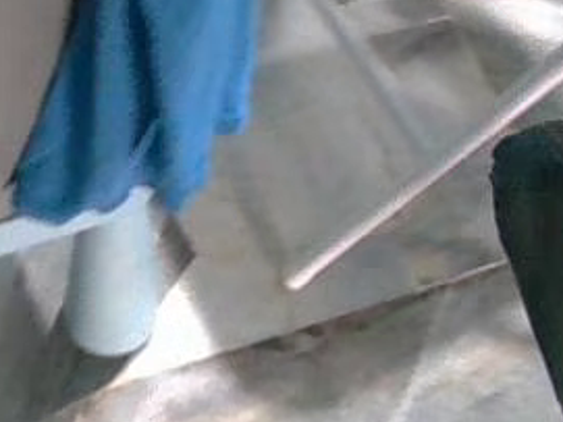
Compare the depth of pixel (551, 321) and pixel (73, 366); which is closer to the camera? pixel (551, 321)
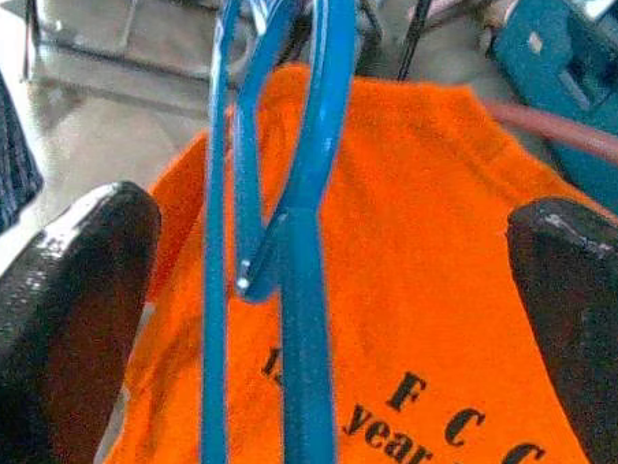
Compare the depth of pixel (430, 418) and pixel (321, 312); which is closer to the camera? pixel (321, 312)
